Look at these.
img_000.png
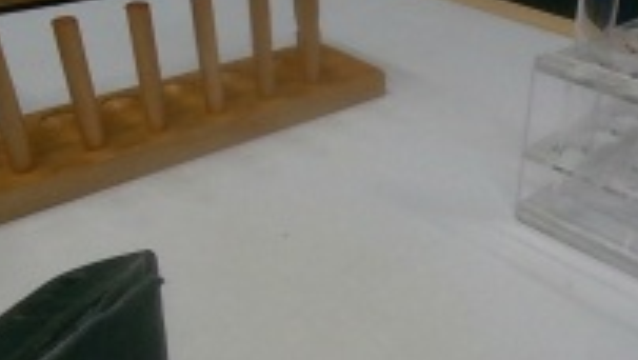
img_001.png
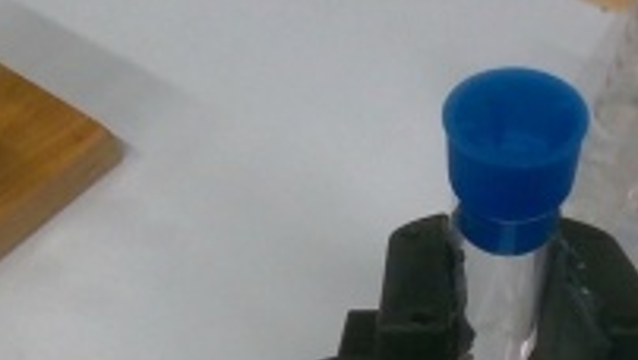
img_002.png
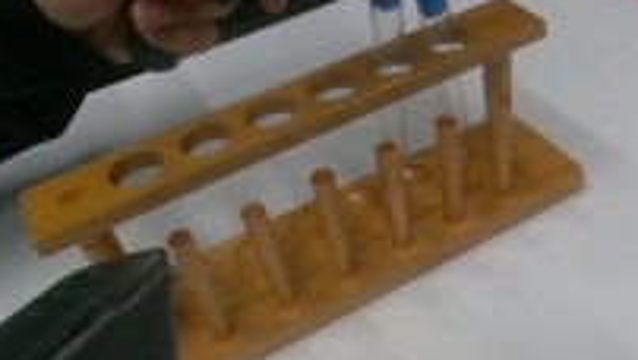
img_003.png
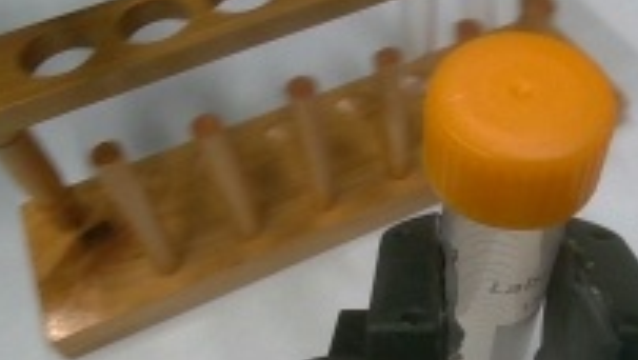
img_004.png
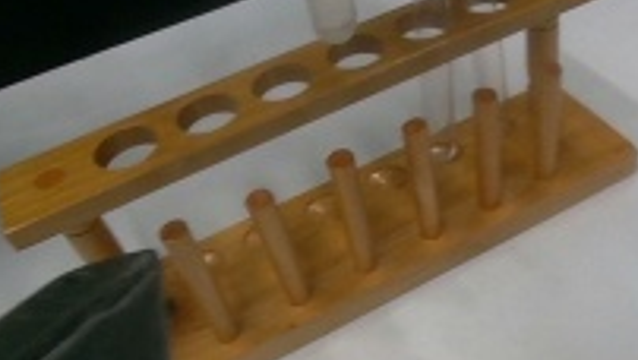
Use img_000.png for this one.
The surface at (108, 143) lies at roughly 33.2 cm from the camera.
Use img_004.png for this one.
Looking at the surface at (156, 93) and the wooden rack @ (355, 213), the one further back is the surface at (156, 93).
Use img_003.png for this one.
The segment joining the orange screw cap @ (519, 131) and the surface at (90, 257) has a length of 23.2 cm.
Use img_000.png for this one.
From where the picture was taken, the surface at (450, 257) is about 26.8 cm away.
